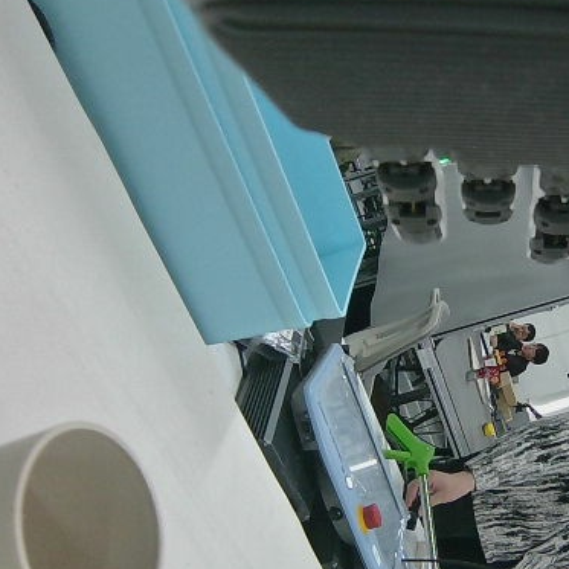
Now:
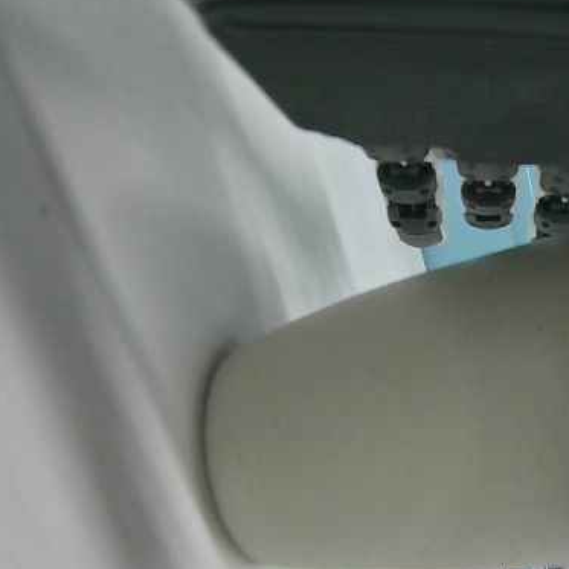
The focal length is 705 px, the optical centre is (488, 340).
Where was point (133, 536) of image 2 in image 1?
out of view
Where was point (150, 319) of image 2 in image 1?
out of view
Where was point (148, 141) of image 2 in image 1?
out of view
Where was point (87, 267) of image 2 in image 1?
out of view
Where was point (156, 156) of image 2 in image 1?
out of view
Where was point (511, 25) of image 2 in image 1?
on the gripper
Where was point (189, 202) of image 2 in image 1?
out of view
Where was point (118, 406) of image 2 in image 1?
out of view
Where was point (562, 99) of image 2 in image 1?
on the gripper
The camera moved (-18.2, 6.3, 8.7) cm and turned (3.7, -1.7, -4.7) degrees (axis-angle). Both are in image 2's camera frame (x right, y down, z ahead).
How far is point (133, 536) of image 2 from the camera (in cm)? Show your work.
In image 1: out of view, so can't triangulate
Estimated depth ≈ 12.2 cm
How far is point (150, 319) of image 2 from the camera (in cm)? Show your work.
In image 1: out of view, so can't triangulate
Estimated depth ≈ 14.1 cm
